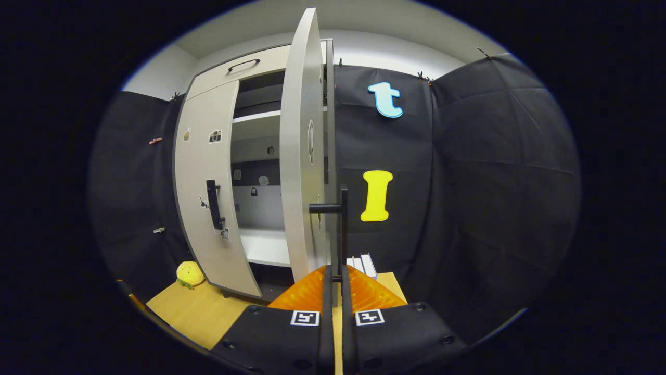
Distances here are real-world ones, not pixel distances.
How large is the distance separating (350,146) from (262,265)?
84.5 cm

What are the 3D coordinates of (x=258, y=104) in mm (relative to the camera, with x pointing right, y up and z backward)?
(-350, 456, -611)

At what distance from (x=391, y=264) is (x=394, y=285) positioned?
369 mm

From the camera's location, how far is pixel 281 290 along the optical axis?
1.693 feet

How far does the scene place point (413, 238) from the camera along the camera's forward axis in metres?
0.982

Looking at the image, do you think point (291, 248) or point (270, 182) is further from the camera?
point (270, 182)

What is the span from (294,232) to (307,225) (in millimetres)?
19

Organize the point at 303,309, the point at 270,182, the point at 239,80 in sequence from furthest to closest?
1. the point at 270,182
2. the point at 239,80
3. the point at 303,309

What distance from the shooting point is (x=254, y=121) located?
0.407 meters

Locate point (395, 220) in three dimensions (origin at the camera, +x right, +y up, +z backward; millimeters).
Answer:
(382, -203, -966)

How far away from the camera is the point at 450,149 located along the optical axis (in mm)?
733

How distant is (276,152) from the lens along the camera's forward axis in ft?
2.183

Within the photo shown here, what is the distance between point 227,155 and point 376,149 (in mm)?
765

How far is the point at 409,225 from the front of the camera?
968 millimetres

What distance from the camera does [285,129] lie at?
0.110m

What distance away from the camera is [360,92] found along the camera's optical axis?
2.727 ft

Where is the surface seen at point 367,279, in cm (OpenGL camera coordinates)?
(2.5, -7.4, -10.6)

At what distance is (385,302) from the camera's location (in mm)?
72

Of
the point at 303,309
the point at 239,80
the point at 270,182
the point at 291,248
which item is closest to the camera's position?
the point at 303,309

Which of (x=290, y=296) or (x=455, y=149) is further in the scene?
(x=455, y=149)

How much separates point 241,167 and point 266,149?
15.8 cm

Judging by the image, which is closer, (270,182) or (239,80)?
(239,80)

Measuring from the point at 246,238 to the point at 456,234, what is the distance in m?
1.001
